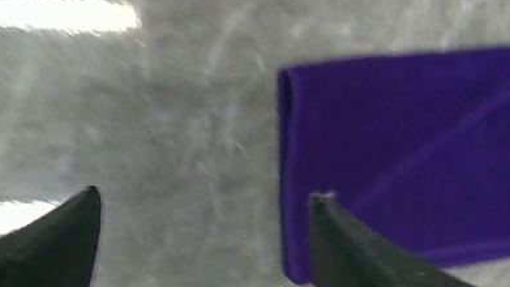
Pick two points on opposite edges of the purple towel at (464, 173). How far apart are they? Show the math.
Physical span ≈ 14.5 cm
Edges: (455, 53), (471, 261)
Span in pixels = √((471 - 455)² + (261 - 53)²) = 209 px
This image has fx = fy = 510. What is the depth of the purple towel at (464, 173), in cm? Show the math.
Depth = focal length · physical span / span in pixels = 510 · 14.5 / 209 = 35.4 cm
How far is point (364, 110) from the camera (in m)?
0.317
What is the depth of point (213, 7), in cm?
29.0
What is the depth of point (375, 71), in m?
0.316
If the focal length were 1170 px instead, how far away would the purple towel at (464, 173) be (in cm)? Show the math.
Depth = focal length · physical span / span in pixels = 1170 · 14.5 / 209 = 81.2 cm
